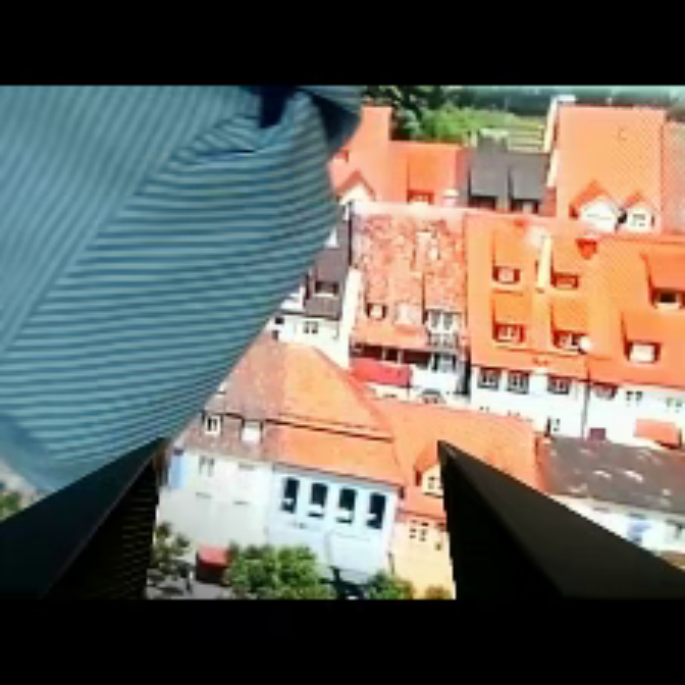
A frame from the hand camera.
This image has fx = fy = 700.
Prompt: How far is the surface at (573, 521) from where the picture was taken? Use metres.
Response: 0.115 metres.

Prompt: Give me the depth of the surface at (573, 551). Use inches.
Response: 4.1 inches.

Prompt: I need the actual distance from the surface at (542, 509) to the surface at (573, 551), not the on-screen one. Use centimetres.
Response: 1.6 centimetres.

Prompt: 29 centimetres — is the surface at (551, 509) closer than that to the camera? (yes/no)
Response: Yes.

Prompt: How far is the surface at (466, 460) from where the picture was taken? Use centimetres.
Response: 14.6 centimetres.

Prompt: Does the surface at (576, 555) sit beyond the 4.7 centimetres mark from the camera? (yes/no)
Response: Yes.

